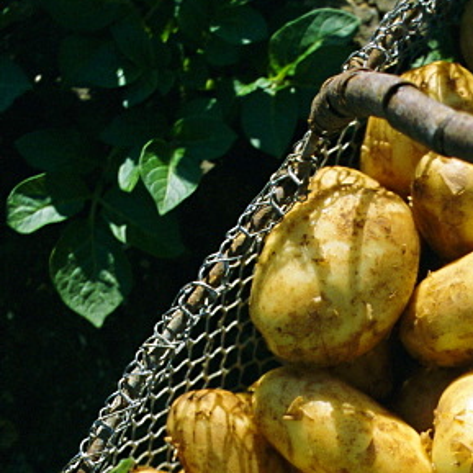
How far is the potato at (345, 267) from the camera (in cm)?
110.8
